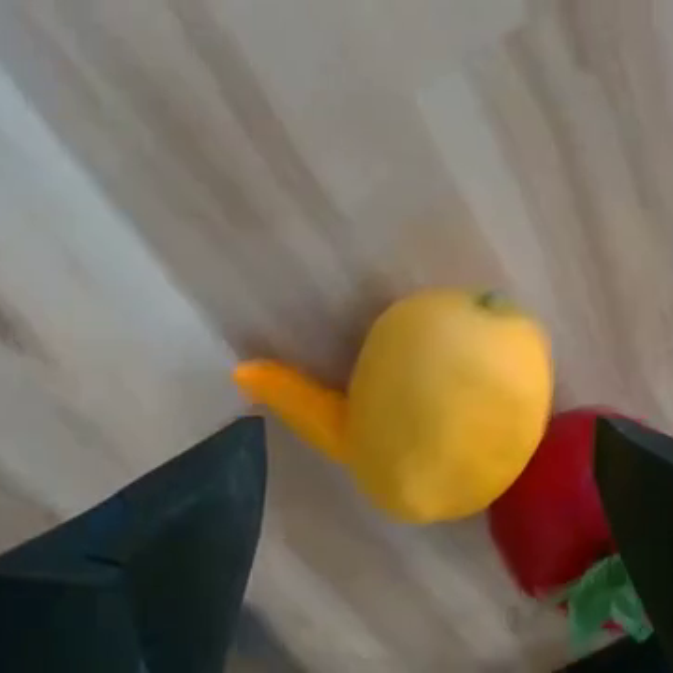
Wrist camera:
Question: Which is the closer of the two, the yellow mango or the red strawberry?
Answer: the yellow mango

